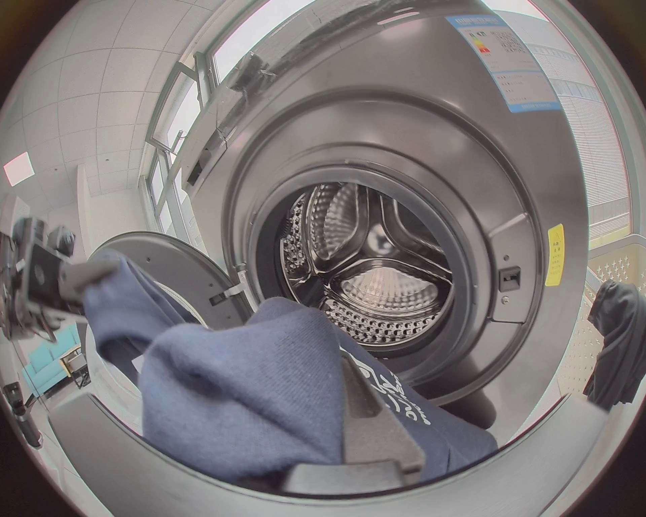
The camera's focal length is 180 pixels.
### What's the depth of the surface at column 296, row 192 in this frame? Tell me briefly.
About 7.8 inches.

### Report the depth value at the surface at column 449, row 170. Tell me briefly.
Maybe 4.5 inches.

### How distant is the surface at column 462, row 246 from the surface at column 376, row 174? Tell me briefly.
Straight line: 3.9 inches.

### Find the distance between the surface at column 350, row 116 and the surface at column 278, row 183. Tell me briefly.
About 4.3 inches, straight-line.

